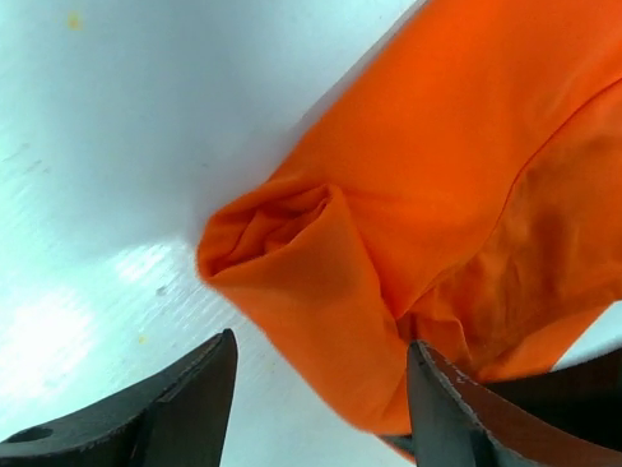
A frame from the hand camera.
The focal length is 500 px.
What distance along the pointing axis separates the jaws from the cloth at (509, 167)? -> About 0.106 metres
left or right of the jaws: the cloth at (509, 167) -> Right
